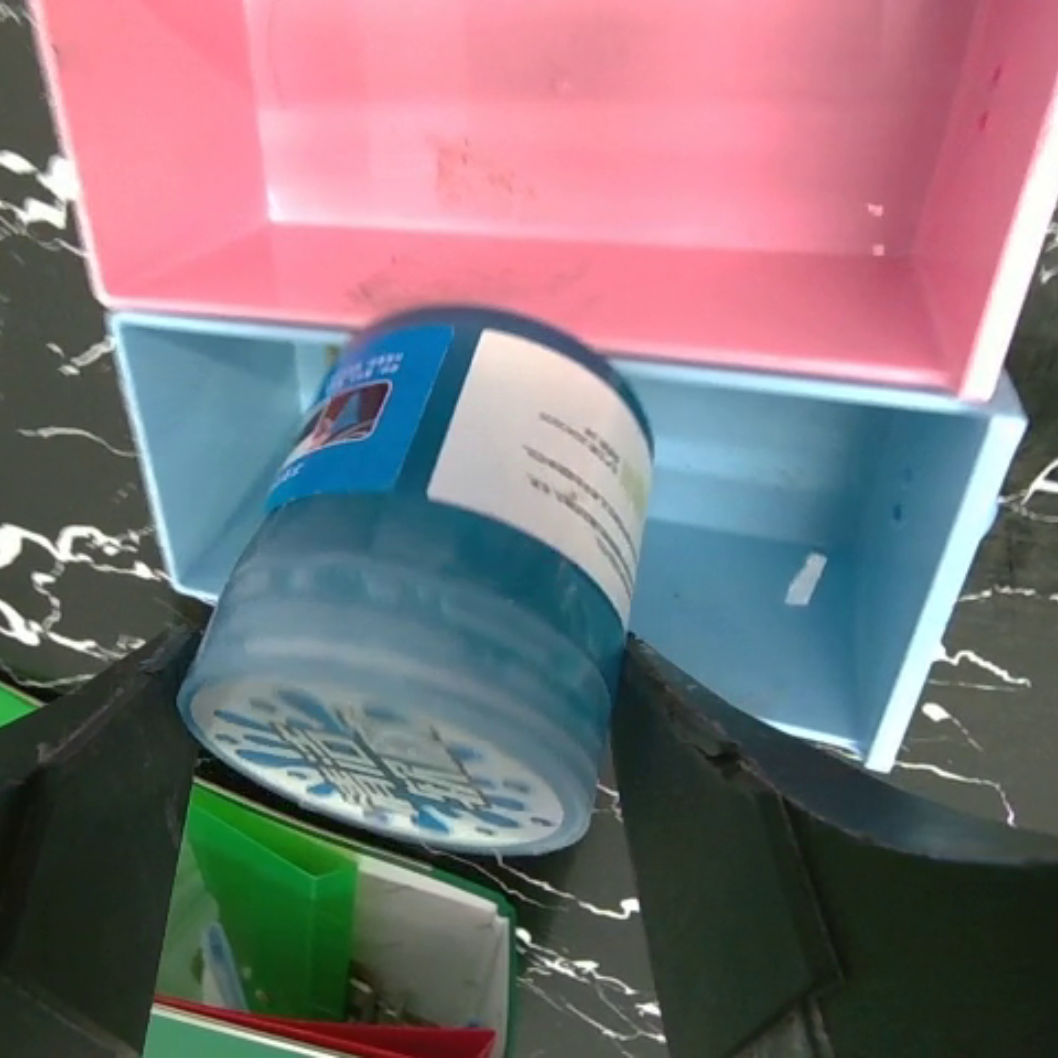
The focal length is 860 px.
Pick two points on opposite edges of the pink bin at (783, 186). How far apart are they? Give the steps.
Physical span: about 16.5 cm
Edge pixels: (82, 199), (1054, 199)
Span in pixels = 1054 - 82 = 972 px
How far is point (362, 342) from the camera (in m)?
0.15
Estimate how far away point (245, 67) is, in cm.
21.2
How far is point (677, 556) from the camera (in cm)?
21.4
